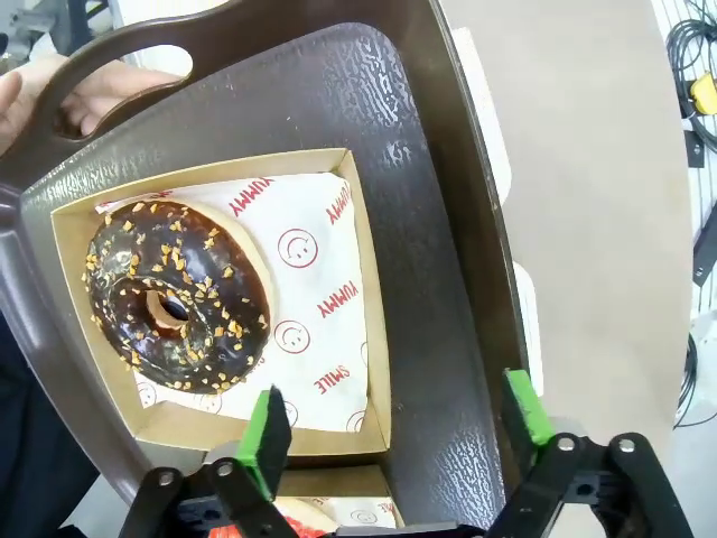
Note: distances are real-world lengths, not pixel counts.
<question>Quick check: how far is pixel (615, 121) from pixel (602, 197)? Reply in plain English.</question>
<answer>The real-world distance between pixel (615, 121) and pixel (602, 197) is approximately 3.4 inches.</answer>
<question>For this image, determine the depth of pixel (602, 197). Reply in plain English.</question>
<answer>Measured from the camera, pixel (602, 197) is 14.8 inches away.</answer>
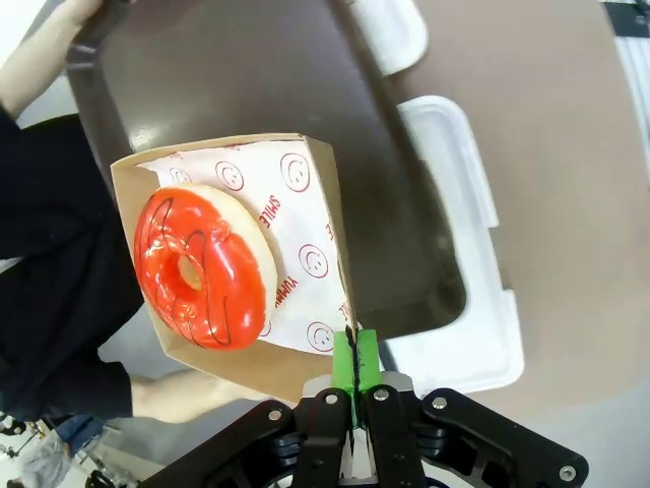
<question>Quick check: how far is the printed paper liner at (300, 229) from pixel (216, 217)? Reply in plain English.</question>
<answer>The real-world distance between the printed paper liner at (300, 229) and pixel (216, 217) is approximately 1.4 inches.</answer>
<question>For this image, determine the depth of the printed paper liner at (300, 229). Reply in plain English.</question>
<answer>Measured from the camera, the printed paper liner at (300, 229) is 6.2 inches away.</answer>
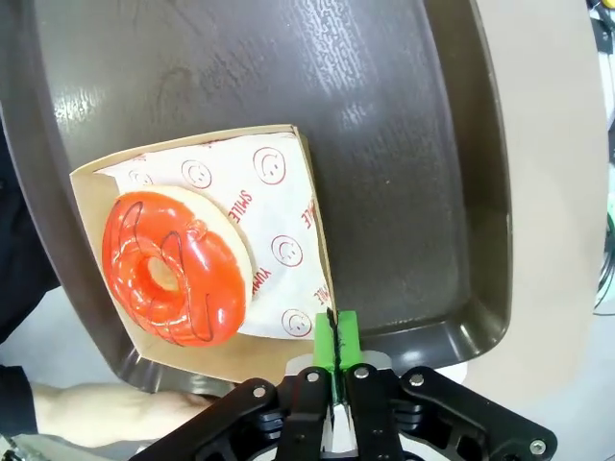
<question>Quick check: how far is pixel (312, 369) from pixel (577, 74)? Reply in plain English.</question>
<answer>The real-world distance between pixel (312, 369) and pixel (577, 74) is approximately 17.7 inches.</answer>
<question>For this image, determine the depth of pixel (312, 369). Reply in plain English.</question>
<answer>Measured from the camera, pixel (312, 369) is 4.4 inches away.</answer>
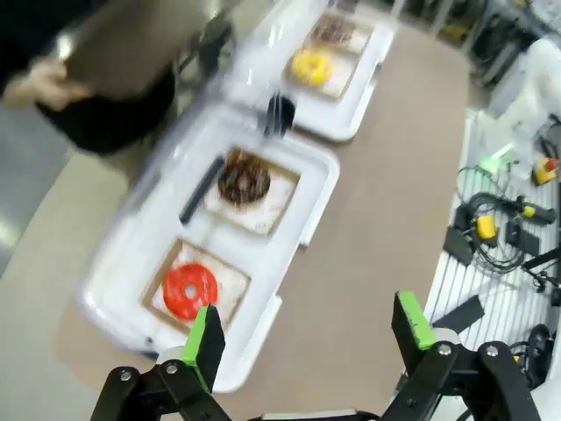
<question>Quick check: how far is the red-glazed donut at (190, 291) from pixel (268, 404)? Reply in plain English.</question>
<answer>The real-world distance between the red-glazed donut at (190, 291) and pixel (268, 404) is approximately 8.9 inches.</answer>
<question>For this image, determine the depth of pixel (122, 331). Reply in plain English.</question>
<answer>Measured from the camera, pixel (122, 331) is 17.9 inches away.</answer>
